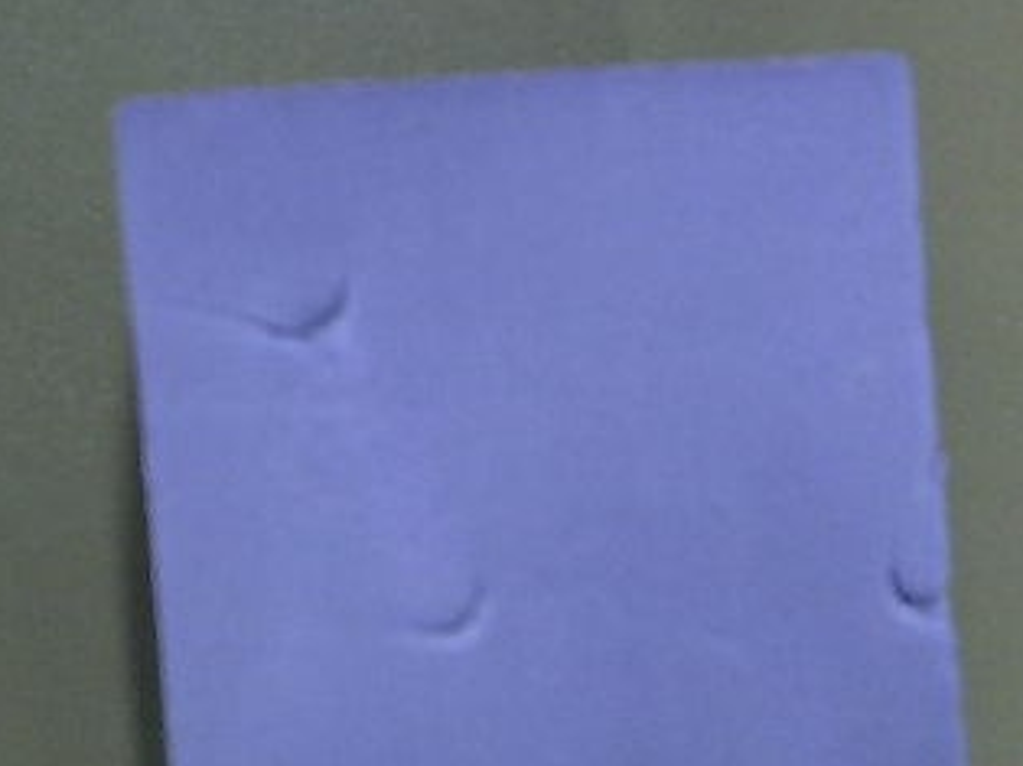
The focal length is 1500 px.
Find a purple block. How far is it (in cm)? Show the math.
Position in the image: (545, 471)
Opposite edges: (151, 508), (937, 442)
Apparent size = sqrt((937 - 151)**2 + (508 - 442)**2) = 789 px
Physical size ~ 6.0 cm
Depth = focal length * physical size / apparent size = 1500 * 6.0 / 789 = 11.4 cm
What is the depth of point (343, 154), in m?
0.110
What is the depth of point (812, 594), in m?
0.114
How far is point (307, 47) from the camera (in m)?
0.168
